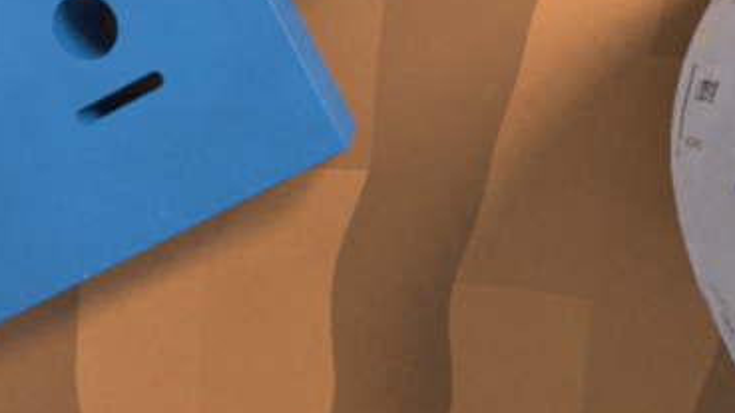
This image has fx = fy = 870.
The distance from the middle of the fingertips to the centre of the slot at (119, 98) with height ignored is 8.8 cm.
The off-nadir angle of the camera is 15 deg.
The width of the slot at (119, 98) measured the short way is 0.5 cm.
